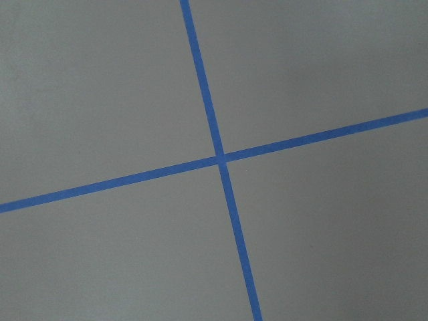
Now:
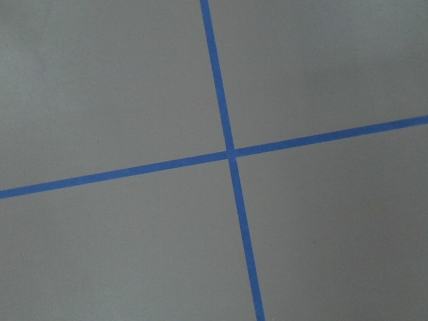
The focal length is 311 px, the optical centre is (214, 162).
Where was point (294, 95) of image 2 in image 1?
[284, 95]
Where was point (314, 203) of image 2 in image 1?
[309, 206]
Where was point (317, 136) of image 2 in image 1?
[309, 136]
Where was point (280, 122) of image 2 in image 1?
[270, 123]
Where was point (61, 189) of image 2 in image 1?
[43, 205]
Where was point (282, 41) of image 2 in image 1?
[269, 38]
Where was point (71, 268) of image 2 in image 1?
[59, 286]
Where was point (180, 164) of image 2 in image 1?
[168, 172]
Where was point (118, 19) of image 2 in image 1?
[93, 19]
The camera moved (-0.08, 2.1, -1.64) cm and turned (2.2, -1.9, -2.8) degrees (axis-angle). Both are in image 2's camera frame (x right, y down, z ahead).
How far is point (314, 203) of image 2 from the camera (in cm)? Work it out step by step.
Same point in image 1: (309, 206)
Lens distortion: small
Without the rotation = (309, 206) rotated by (-2.2, 1.9, 2.8) degrees = (318, 224)
Parallax in y = 224 - 203 = 21 px
Pixels from centre = 224 - 162 = 62 px
Depth = (focal length * move down - pixels from centre * move ahead) / parallax = (311 * 2.1 - 62 * (-1.64)) / 21 = (653.1 - (-101.68)) / 21 = 754.78 / 21 = 35.9 cm
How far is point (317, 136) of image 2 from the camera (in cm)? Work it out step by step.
Same point in image 1: (309, 136)
Lens distortion: small
Without the rotation = (309, 136) rotated by (-2.2, 1.9, 2.8) degrees = (321, 153)
Parallax in y = 153 - 136 = 17 px
Pixels from centre = 153 - 162 = -9 px
Depth = (focal length * move down - pixels from centre * move ahead) / parallax = (311 * 2.1 - (-9) * (-1.64)) / 17 = (653.1 - 14.76) / 17 = 638.34 / 17 = 37.5 cm
